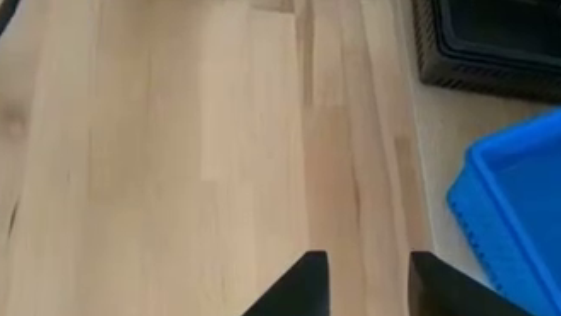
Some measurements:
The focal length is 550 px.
Tell me whether pixel (208,19) is closer to the camera than pixel (96,195). No.
How far does the camera sit from pixel (256,200)? Measure in mm. 494 millimetres.
Is the camera more than 850 millimetres away from pixel (24,87)? No.
Where along the depth axis is pixel (273,217), counting from the camera? Measure in mm. 491 millimetres.
Estimate the true distance between pixel (273,217) and pixel (24,87). Measure in mm. 244 millimetres.
So how far away from us is pixel (514,198) in this picture? Measure in mm. 366 millimetres.
